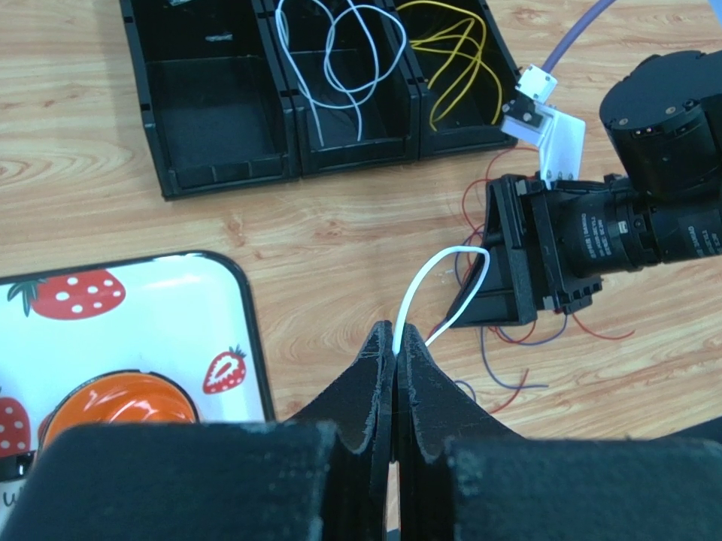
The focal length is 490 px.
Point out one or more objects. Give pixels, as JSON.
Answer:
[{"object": "white cable", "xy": [420, 275]}]

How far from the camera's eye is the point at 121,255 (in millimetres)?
438

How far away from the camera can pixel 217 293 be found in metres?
0.434

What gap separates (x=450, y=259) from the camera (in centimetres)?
49.4

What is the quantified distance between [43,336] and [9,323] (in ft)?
0.089

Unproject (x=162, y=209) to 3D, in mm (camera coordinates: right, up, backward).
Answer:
(-179, 56, -459)

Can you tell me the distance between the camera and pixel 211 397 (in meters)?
0.406

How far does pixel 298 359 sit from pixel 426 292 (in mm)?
138

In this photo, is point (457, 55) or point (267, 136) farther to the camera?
point (457, 55)

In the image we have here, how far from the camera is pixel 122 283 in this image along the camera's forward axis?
424mm

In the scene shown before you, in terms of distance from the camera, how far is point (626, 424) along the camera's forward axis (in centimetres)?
46.7

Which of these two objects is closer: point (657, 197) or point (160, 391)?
point (657, 197)

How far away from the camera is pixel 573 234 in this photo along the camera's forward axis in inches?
12.04

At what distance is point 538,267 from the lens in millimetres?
320

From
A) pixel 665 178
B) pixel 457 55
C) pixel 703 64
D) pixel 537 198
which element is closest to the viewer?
pixel 703 64

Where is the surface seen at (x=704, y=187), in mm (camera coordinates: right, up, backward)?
(178, 43, -238)

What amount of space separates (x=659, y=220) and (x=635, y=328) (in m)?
0.285

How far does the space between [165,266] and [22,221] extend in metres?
0.125
